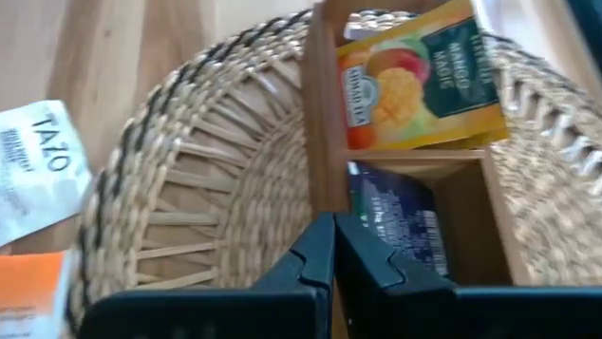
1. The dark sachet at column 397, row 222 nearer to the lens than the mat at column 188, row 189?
yes
